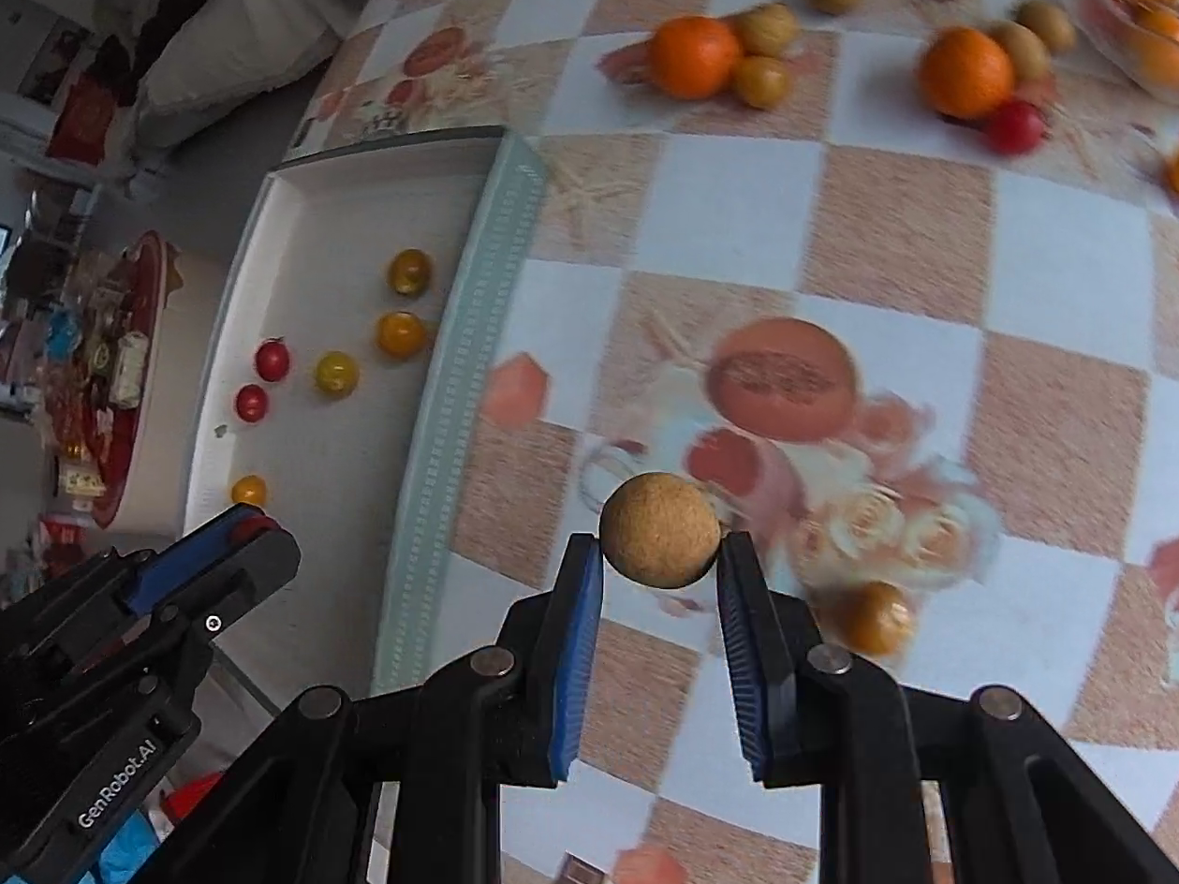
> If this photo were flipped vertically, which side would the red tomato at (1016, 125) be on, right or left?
right
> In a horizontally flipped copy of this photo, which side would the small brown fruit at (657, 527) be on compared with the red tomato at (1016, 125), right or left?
right
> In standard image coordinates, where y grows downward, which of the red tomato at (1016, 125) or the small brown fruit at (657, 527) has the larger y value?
the small brown fruit
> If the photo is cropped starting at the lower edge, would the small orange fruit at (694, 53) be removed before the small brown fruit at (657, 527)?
no
